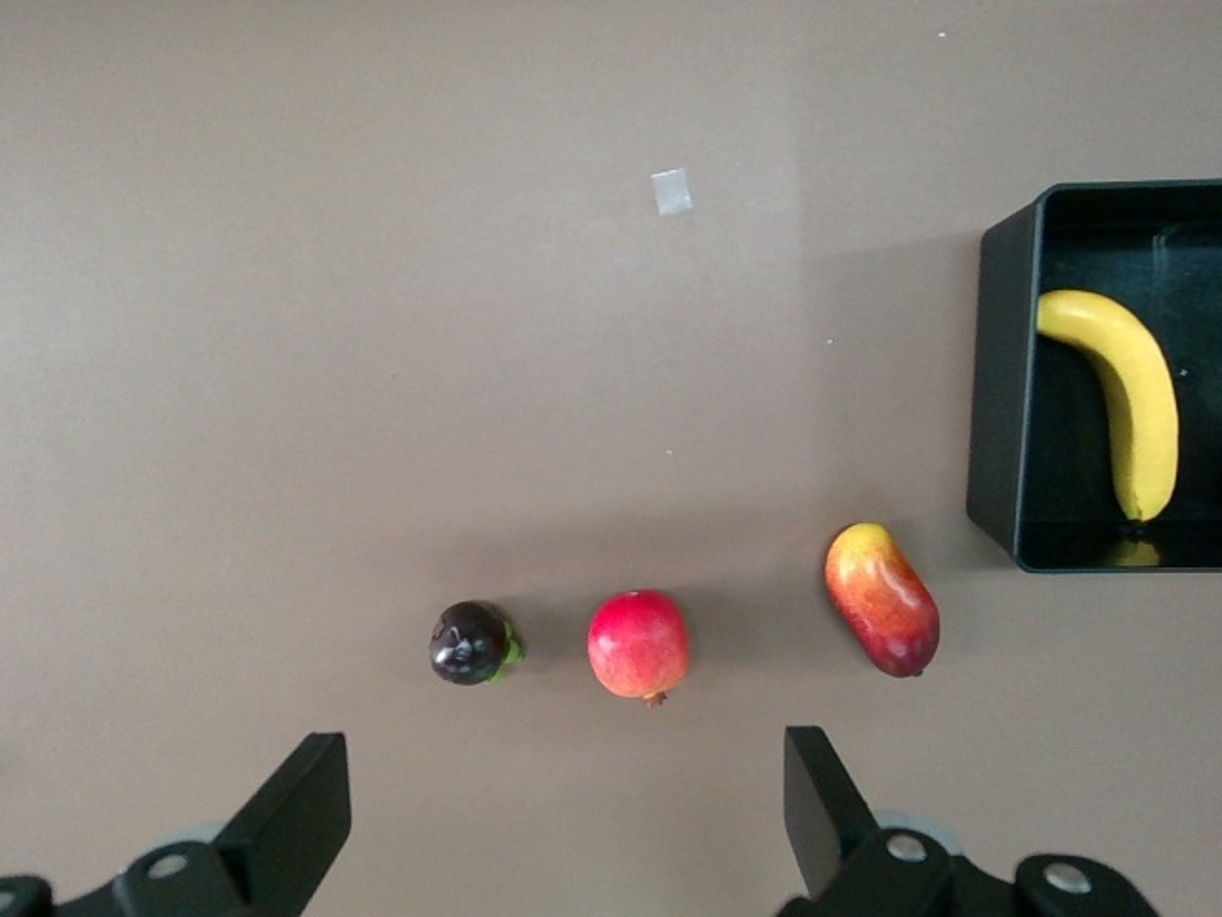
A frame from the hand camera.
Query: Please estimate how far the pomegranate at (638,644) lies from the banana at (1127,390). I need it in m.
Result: 0.390 m
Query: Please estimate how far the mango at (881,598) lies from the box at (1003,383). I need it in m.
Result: 0.171 m
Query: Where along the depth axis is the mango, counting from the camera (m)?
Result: About 0.533 m.
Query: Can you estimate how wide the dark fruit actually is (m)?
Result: The dark fruit: about 0.072 m.
